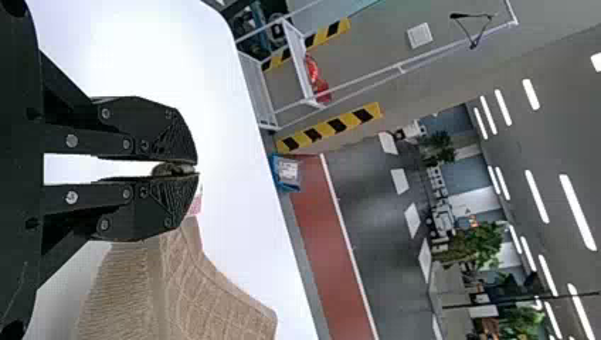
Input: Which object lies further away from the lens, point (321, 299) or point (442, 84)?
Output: point (321, 299)
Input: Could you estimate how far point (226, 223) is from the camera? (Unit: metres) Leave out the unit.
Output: 0.41
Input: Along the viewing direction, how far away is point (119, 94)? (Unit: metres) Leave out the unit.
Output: 0.32
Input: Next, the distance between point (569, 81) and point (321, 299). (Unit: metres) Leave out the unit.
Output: 4.17
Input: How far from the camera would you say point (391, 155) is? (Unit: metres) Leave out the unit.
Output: 7.27
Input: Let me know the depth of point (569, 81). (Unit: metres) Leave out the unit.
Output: 3.85
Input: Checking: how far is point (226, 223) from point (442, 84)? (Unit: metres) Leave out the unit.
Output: 1.78
